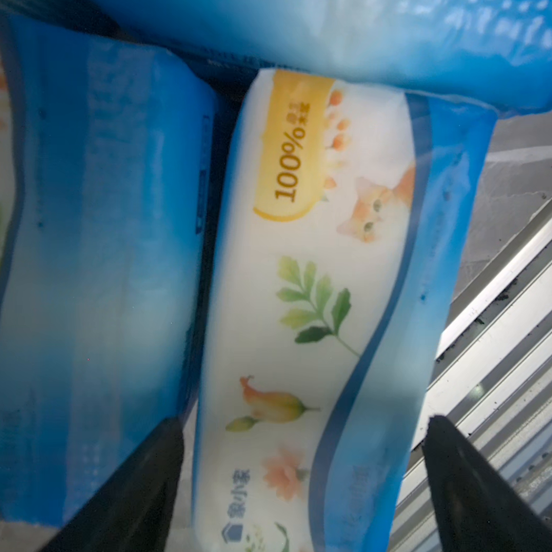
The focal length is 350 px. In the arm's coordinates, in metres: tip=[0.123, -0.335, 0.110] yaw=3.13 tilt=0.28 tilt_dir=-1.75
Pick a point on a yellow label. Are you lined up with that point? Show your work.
Yellow label: pixel (292, 170)
Going straight down, the gripper lands at: (308, 429)
Gap right in the picture ≈ -0.003 m
Gap up in the picture ≈ 0.066 m
Picture right, in the arm's axes = (cos(yaw), sin(yaw)) = (cos(3.13), sin(3.13)) = (-1.000, 0.012)
Picture up, in the arm's axes = (-sin(yaw), cos(yaw)) = (-0.012, -1.000)
Move = gap right × picture right + gap up × picture up = -0.003 × (-1.000, 0.012) + 0.066 × (-0.012, -1.000) = (0.002, -0.066) m
New position = tip + move = (0.123, -0.335) + (0.002, -0.066) = (0.125, -0.401) m
Distance to move = √(0.002² + (-0.066)²) = 0.066 m
Lined up (within 0.02 m)? 0.066 ≥ 0.02, so no
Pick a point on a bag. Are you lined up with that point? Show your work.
Bag: pixel (355, 166)
Going straight down, the gripper lands at: (308, 429)
Gap right in the picture ≈ 0.012 m
Gap up in the picture ≈ 0.066 m
Picture right, in the arm's axes = (cos(yaw), sin(yaw)) = (cos(3.13), sin(3.13)) = (-1.000, 0.012)
Picture up, in the arm's axes = (-sin(yaw), cos(yaw)) = (-0.012, -1.000)
Move = gap right × picture right + gap up × picture up = 0.012 × (-1.000, 0.012) + 0.066 × (-0.012, -1.000) = (-0.013, -0.066) m
New position = tip + move = (0.123, -0.335) + (-0.013, -0.066) = (0.110, -0.401) m
Distance to move = √((-0.013)² + (-0.066)²) = 0.067 m
Lined up (within 0.02 m)? 0.067 ≥ 0.02, so no
